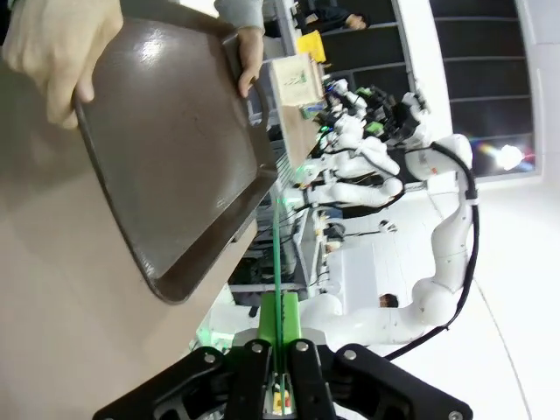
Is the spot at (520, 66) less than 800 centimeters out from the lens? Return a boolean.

True

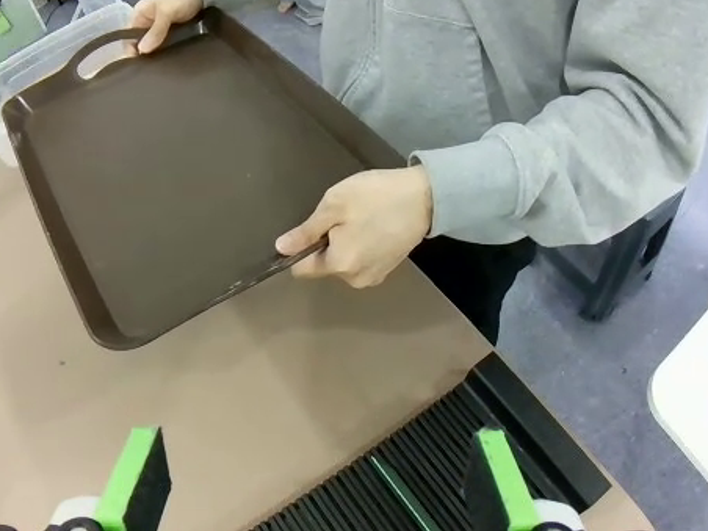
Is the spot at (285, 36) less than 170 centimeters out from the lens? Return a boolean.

False

